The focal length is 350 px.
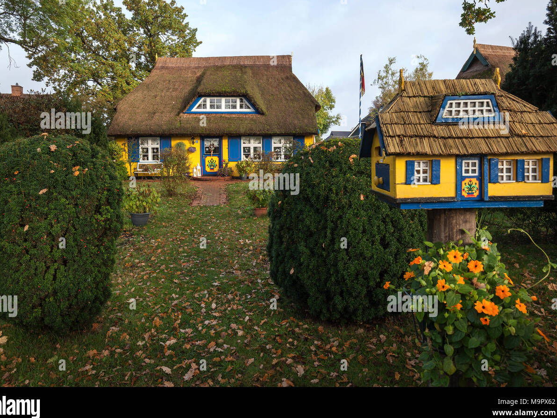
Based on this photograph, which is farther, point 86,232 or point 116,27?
point 116,27

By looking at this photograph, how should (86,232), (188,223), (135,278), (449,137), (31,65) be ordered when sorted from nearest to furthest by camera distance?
1. (449,137)
2. (86,232)
3. (135,278)
4. (188,223)
5. (31,65)

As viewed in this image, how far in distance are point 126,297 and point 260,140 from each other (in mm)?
17603

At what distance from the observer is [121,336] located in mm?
5212

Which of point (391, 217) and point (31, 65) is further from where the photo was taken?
point (31, 65)

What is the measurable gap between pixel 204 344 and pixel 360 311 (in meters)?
2.27

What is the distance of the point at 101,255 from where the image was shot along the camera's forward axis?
4.95 meters

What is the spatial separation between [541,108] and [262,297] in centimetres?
751

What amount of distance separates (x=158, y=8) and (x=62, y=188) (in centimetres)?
3108

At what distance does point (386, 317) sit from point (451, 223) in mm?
2781

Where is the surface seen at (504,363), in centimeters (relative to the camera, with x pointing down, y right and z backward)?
(114, 167, -265)

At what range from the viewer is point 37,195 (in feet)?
14.9

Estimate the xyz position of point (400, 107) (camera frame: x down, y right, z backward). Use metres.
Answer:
(-0.80, 0.97, -2.79)

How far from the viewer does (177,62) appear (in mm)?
26443

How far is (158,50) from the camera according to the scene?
97.5 feet

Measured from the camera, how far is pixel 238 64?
25.9 m

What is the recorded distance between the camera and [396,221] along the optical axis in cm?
497

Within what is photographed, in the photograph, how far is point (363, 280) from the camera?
4.85m

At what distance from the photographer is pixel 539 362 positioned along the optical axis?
4455 millimetres

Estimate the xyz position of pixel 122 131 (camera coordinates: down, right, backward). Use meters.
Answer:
(-4.86, -9.74, -21.92)

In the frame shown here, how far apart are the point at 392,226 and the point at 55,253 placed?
14.9 ft

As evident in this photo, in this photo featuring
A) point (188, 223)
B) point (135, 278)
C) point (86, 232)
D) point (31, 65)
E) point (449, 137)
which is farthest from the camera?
point (31, 65)

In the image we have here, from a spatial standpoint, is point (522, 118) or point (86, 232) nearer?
point (522, 118)
